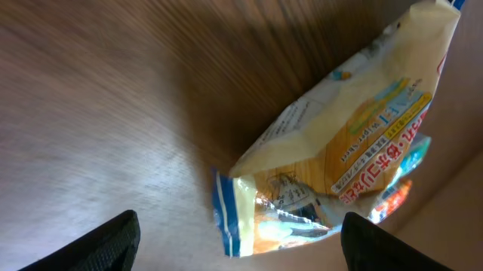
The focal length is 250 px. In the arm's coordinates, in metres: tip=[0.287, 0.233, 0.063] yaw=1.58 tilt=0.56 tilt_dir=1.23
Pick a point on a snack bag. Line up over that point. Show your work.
Snack bag: pixel (318, 172)
Going straight down, the gripper lands at: (179, 134)
Gap right in the image ≈ 0.064 m
Gap up in the image ≈ -0.019 m
Image right, in the arm's axes = (cos(yaw), sin(yaw)) = (cos(1.58), sin(1.58)) = (-0.009, 1.000)
Image up, in the arm's axes = (-sin(yaw), cos(yaw)) = (-1.000, -0.009)
Move = gap right * image right + gap up * image up = 0.064 * (-0.009, 1.000) + (-0.019) * (-1.000, -0.009) = (0.018, 0.064) m
Goal = tip + move = (0.287, 0.233) + (0.018, 0.064) = (0.305, 0.297) m
Length of the move = sqrt(0.018^2 + 0.064^2) = 0.066 m
Lined up before moving (within 0.02 m)? 0.066 >= 0.02, so no
